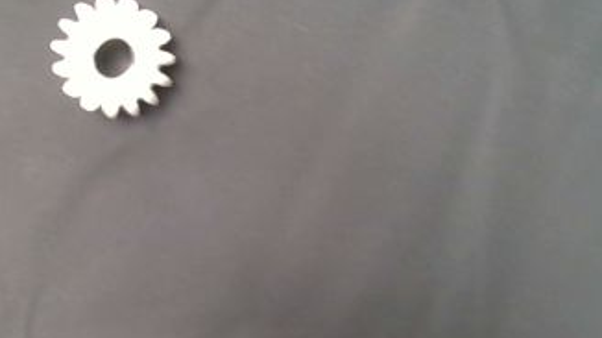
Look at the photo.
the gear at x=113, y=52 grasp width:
0.04 m
